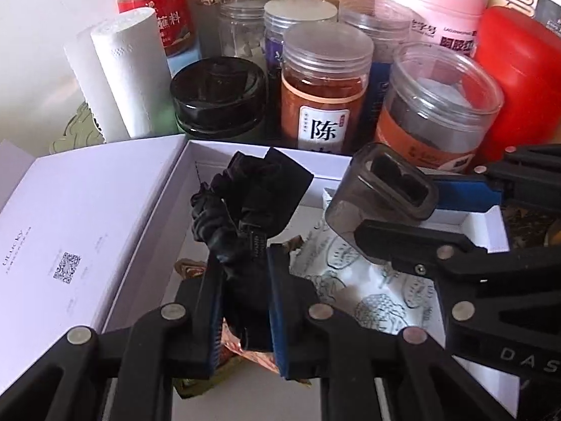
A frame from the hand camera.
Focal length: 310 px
Q: To stop the paper roll at <130, 70> from being pushed sideways into the bow at <251, 196>, which side of the paper roll at <130, 70> should a stopper go on, right or left, as the camera sees it?
A: Right.
Q: If an object at the centre and the paper roll at <130, 70> were listed from left to right, would the paper roll at <130, 70> be listed before or after the centre object?
A: Before.
Q: If the two objects were slid sideways until they lined up along the camera's line of sight, which would be blocked from view, the black-lidded jar at <218, 95> or the bow at <251, 196>?
A: The black-lidded jar.
Q: In a camera frame with z pointing forward, is the z-offset from the black-lidded jar at <218, 95> to the bow at <251, 196> negative or positive?
A: Negative.
